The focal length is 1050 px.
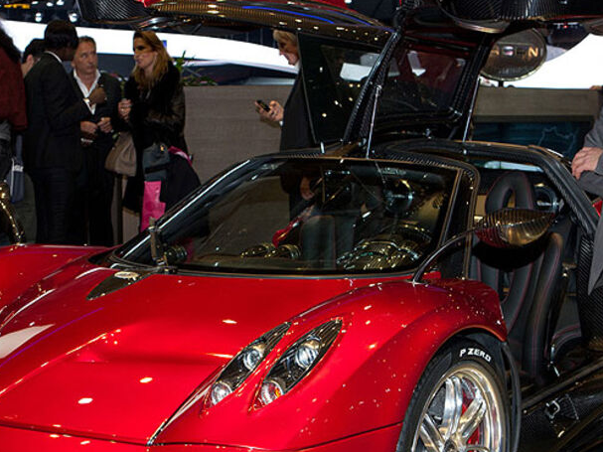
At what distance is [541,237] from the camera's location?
12.4 feet

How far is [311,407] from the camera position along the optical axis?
8.04ft

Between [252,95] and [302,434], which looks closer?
[302,434]

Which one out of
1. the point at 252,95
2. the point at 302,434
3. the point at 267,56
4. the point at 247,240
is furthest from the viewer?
the point at 267,56

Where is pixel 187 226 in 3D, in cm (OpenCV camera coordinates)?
(-41, 0, 374)

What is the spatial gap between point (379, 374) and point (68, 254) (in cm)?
174

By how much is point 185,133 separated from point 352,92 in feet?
15.0

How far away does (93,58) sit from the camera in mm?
7274

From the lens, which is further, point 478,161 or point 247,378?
point 478,161

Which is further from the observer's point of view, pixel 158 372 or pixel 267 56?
pixel 267 56

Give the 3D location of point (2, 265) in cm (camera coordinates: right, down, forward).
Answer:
(-106, 14, 373)

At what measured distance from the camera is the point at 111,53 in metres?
13.2

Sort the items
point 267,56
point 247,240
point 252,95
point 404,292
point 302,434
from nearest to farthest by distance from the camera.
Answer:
point 302,434 → point 404,292 → point 247,240 → point 252,95 → point 267,56

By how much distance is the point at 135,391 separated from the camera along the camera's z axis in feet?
8.49

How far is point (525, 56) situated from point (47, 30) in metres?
2.99

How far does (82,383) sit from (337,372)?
0.65 m

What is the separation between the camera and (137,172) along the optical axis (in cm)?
642

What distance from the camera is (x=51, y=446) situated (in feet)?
8.01

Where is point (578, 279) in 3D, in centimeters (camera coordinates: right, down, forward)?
(100, 19, 378)

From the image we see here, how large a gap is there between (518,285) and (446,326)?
0.98 m

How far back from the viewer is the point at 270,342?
2673 millimetres

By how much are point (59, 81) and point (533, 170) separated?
3.30m

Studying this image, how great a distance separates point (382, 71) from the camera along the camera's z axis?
421 centimetres
